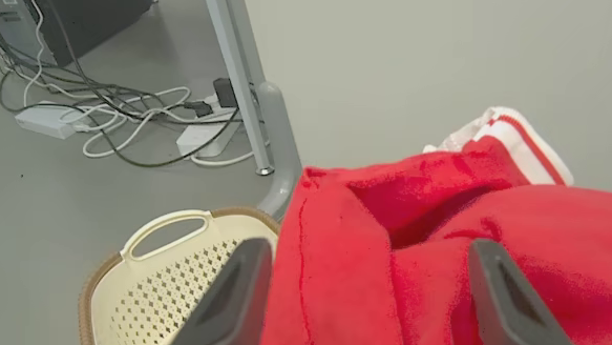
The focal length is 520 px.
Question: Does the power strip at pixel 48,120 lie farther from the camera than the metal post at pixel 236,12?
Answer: yes

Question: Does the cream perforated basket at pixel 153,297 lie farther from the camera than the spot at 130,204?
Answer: no

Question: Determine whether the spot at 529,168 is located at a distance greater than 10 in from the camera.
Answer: no

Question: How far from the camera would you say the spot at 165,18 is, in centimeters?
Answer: The spot at 165,18 sits about 191.6 cm away.

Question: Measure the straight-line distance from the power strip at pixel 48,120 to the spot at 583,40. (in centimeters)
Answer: 137.0 cm

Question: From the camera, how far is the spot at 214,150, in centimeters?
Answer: The depth is 114.2 cm.

